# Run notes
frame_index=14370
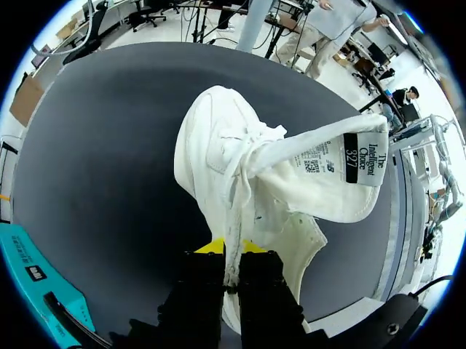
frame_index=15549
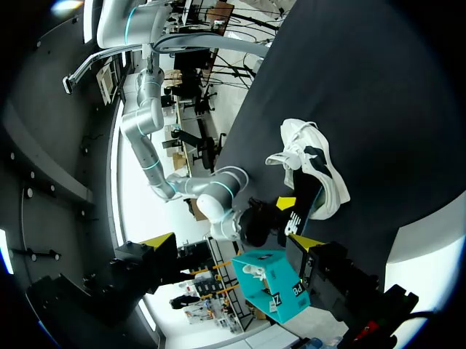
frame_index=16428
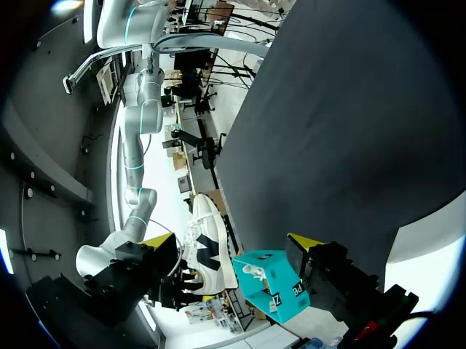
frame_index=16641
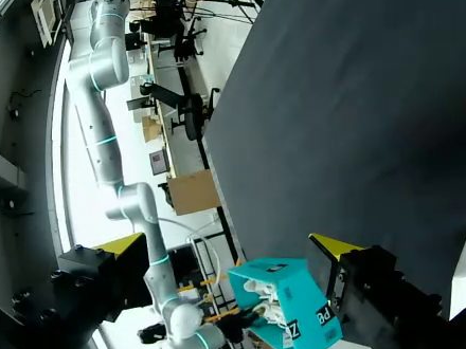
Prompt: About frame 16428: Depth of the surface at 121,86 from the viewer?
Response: ~334.7 cm

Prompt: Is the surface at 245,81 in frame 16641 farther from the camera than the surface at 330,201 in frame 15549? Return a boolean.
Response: true

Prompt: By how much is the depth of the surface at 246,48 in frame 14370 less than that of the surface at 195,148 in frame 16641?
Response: 301.2 cm

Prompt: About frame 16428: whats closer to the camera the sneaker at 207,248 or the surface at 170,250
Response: the surface at 170,250

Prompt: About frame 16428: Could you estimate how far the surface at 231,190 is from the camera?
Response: ~102.7 cm

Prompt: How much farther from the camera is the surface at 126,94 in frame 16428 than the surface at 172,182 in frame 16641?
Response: 129.2 cm

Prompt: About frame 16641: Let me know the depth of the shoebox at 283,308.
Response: ~46.1 cm

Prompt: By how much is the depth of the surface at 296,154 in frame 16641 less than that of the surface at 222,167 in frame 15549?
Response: 54.1 cm

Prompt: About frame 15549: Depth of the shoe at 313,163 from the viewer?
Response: ~31.6 cm

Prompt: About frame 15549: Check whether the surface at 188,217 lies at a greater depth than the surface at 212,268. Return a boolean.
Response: true

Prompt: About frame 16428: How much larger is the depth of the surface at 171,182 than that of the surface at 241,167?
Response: ~256.0 cm

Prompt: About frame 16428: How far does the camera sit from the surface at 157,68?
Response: ~60.7 cm

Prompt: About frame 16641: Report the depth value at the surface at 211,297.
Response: ~257.8 cm

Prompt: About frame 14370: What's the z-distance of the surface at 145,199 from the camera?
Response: ~20.8 cm

